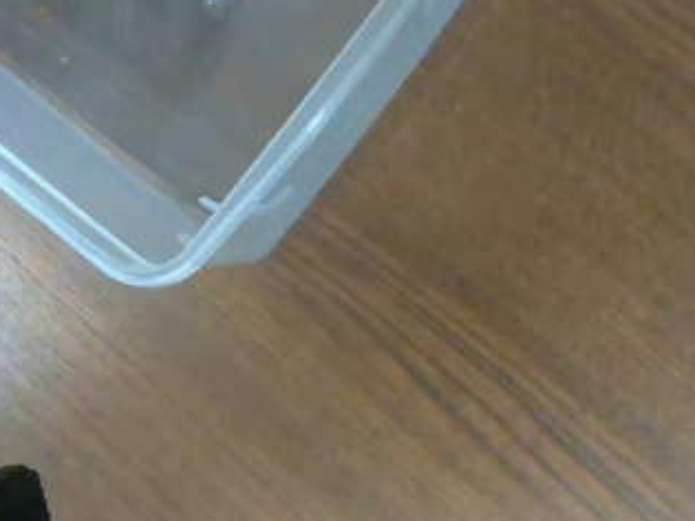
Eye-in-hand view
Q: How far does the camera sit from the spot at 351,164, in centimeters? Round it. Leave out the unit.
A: 30
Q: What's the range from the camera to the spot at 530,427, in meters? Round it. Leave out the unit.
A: 0.28
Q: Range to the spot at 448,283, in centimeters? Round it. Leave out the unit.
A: 29
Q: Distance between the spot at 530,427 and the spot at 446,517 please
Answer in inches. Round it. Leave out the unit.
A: 2
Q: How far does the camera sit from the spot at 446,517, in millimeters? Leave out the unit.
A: 282
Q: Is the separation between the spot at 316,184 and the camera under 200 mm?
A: no
